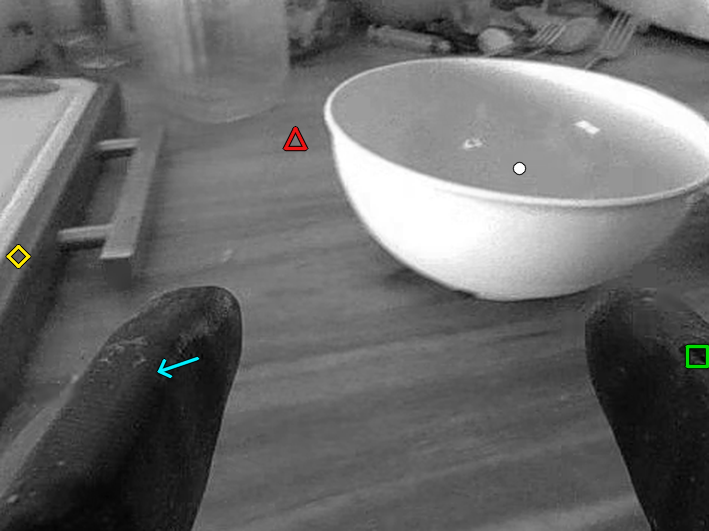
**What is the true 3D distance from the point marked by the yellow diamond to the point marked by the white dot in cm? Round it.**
20 centimeters

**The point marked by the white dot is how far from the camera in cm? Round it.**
27 centimeters

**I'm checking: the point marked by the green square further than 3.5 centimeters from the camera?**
yes

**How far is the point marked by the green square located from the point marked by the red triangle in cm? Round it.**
30 centimeters

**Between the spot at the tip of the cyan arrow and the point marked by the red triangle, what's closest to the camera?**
the spot at the tip of the cyan arrow

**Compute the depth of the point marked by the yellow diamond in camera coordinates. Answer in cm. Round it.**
21 centimeters

